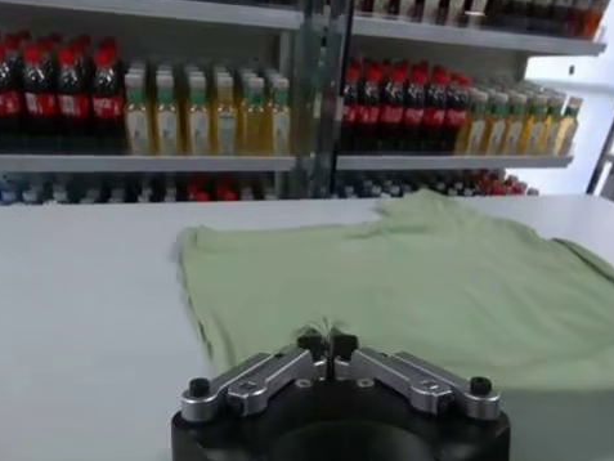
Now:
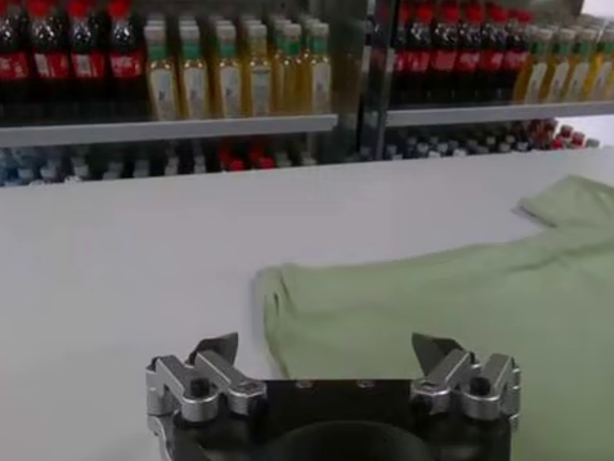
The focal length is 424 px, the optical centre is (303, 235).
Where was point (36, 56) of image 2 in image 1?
[27, 94]
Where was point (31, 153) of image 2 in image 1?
[16, 178]
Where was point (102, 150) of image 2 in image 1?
[82, 178]
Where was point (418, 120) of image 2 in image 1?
[369, 165]
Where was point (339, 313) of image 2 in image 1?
[233, 313]
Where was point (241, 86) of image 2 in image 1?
[209, 129]
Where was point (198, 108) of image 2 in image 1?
[170, 146]
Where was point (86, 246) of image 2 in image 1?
[46, 256]
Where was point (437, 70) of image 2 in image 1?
[385, 122]
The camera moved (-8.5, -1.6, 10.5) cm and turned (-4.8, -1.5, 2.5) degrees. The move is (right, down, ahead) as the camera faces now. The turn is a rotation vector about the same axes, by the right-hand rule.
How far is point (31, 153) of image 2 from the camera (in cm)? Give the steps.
Match in image 1: (16, 178)
Lens distortion: small
Without the rotation = (16, 178) rotated by (4.8, 1.5, -2.5) degrees = (25, 155)
Parallax in x = 25 - 31 = -6 px, too small to triangulate
Depth by eye: about 106.1 cm
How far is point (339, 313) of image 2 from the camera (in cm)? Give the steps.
Match in image 1: (233, 313)
Lens distortion: small
Without the rotation = (233, 313) rotated by (4.8, 1.5, -2.5) degrees = (248, 279)
Parallax in x = 248 - 339 = -91 px
Pixels from centre = 248 - 303 = -55 px
Depth = (focal length * move right - pixels from centre * move ahead) / parallax = (424 * (-8.5) - (-55) * 10.5) / (-91) = (-3604 - (-577.5)) / (-91) = -3026.5 / (-91) = 33.3 cm
